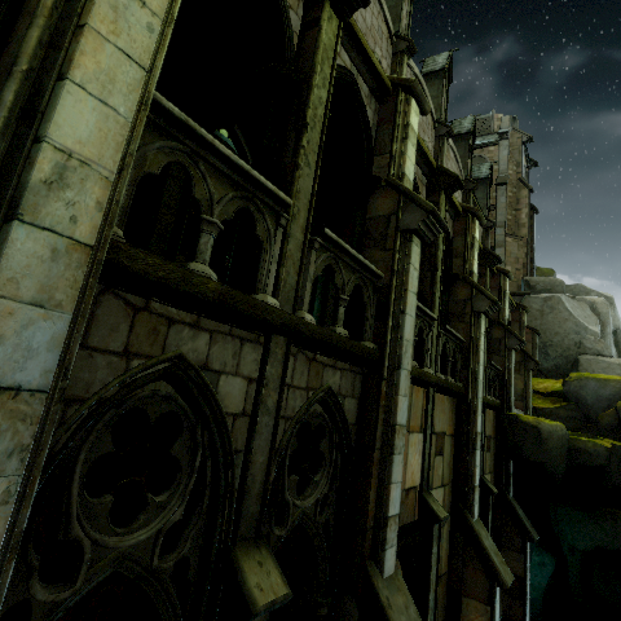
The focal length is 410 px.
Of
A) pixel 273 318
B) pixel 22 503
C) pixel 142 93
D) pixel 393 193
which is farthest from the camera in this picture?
pixel 393 193

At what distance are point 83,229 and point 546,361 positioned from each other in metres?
31.7

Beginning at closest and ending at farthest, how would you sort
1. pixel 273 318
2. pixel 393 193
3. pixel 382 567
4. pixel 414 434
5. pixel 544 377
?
1. pixel 273 318
2. pixel 382 567
3. pixel 393 193
4. pixel 414 434
5. pixel 544 377

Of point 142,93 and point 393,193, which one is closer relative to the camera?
point 142,93

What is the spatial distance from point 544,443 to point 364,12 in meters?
16.8

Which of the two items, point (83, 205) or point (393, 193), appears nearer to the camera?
point (83, 205)

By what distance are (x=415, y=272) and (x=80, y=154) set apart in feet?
20.4

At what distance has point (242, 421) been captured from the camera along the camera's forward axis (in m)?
4.52

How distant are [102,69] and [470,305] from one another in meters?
11.7

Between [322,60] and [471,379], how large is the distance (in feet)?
30.9

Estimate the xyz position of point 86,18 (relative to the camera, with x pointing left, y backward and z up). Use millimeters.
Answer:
(1426, -2352, 1852)

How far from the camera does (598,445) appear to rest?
1811 cm

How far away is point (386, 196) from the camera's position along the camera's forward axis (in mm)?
7760

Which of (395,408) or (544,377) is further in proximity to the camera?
(544,377)

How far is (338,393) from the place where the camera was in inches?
249

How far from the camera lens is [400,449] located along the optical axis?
7.05 metres

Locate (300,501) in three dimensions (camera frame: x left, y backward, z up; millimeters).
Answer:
(158, -5805, -2516)

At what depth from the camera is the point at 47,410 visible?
2.45 meters

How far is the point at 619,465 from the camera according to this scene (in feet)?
61.3

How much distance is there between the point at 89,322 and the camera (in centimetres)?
301

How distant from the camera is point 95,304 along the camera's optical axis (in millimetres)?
3037

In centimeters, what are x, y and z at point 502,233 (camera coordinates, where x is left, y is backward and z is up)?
(-1480, -3316, 611)

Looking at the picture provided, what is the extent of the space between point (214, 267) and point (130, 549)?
27694 mm
